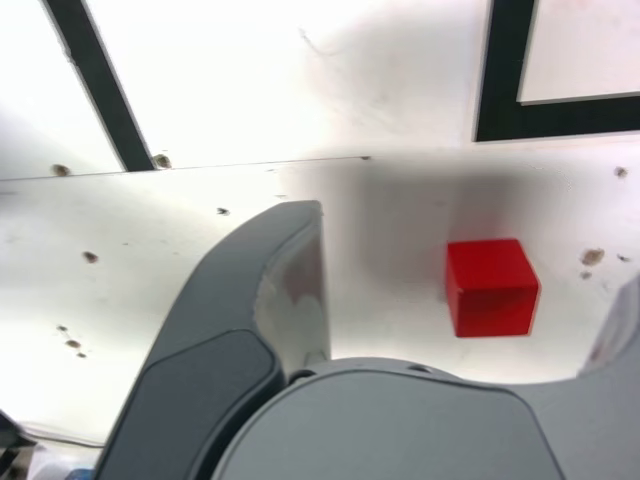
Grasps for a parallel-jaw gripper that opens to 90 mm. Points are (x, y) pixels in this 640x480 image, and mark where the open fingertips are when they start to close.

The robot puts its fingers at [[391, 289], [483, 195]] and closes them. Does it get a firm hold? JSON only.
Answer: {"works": false, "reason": "slips"}

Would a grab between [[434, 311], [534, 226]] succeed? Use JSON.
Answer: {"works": true}

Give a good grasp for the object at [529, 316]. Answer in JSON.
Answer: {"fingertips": [[428, 278], [541, 274]]}

